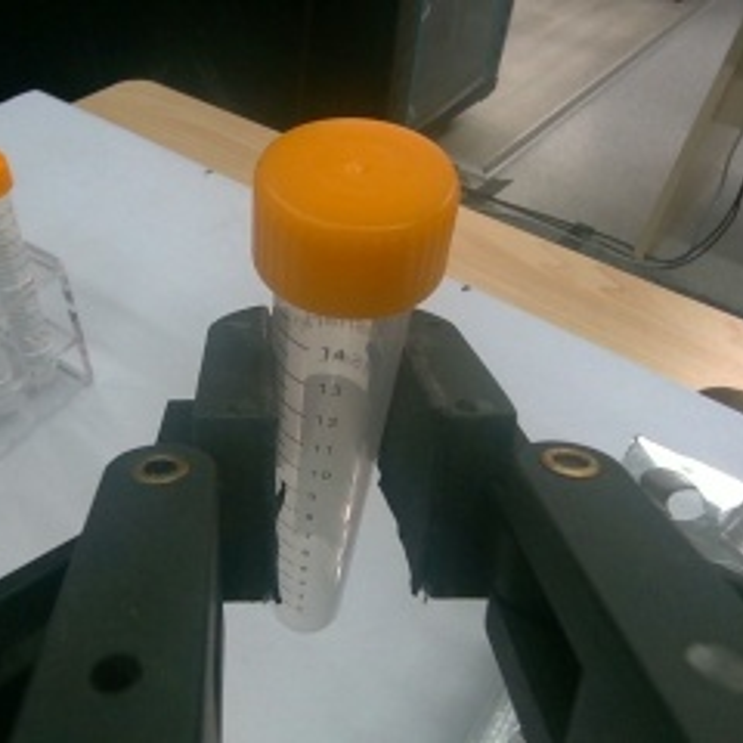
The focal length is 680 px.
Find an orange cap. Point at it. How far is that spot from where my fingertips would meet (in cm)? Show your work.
Where the fingertips would meet: at (331, 410), depth ~ 11.2 cm
Orange cap: at (357, 190), depth ~ 5.8 cm
Forward = object depth - fingertip depth = 5.8 - 11.2 = -5.4 cm
Right of the fingertips ~ -0.2 cm
Down from the fingertips ~ -2.2 cm
Distance = sqrt(forward**2 + right**2 + down**2) = sqrt((-5.4)**2 + (-0.2)**2 + (-2.2)**2) = 5.8 cm
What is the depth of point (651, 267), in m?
1.521
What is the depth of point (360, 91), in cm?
146.7
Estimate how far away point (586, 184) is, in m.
1.781
